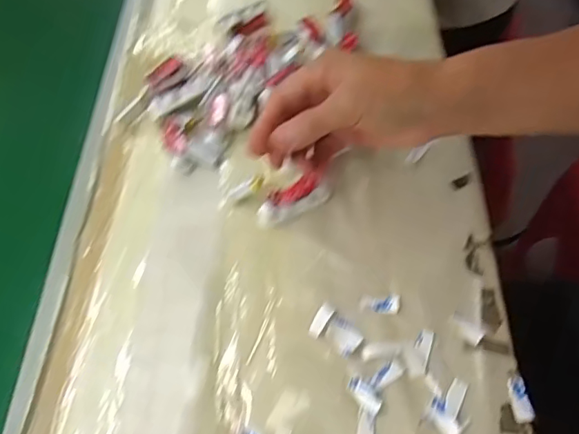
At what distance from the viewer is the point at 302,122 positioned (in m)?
0.36

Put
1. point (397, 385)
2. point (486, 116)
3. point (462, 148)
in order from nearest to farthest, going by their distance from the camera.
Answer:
1. point (397, 385)
2. point (486, 116)
3. point (462, 148)

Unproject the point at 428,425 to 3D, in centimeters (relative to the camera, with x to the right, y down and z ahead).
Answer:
(8.7, 12.9, 30.9)

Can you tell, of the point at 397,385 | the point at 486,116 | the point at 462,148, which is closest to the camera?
the point at 397,385

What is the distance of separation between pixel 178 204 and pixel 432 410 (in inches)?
10.17

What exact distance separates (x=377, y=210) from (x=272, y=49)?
213 mm

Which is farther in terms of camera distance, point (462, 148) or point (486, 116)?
point (462, 148)

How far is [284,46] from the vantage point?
20.86 inches

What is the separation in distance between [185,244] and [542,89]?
28.1 centimetres

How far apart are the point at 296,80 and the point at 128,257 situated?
0.19 metres

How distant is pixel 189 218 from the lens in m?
0.43

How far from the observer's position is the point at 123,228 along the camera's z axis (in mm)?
430

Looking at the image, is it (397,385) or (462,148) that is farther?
(462,148)

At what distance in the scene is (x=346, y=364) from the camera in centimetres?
34.1

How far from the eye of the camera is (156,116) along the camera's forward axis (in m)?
0.49

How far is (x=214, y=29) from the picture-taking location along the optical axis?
1.839ft

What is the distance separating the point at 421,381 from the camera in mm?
328

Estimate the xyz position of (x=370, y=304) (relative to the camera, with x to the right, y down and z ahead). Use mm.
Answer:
(58, 63, 367)

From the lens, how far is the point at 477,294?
35.9 cm

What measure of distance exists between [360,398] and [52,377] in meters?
0.21

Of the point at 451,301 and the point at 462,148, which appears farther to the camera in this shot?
the point at 462,148

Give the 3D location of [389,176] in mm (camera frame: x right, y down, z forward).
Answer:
(84, -33, 436)

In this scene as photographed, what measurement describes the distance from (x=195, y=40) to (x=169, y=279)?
29.2 centimetres
